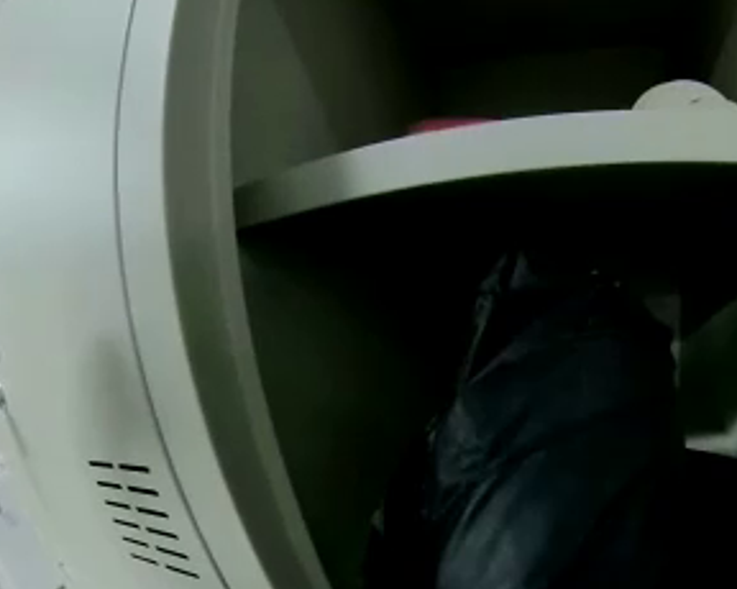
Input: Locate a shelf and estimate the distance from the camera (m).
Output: column 551, row 154, 0.130m
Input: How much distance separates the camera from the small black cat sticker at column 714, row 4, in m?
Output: I don't see a small black cat sticker.
